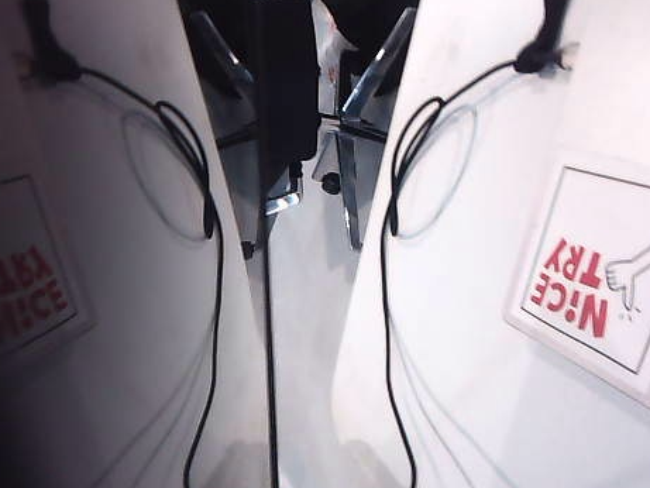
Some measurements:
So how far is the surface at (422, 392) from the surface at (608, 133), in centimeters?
22.1 cm
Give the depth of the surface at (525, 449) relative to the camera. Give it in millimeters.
355 mm
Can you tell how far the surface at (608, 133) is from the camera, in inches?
12.0 in
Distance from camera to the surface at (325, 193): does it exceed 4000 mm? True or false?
False
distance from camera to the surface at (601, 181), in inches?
12.0 in
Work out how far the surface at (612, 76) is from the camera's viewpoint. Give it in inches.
12.1 in
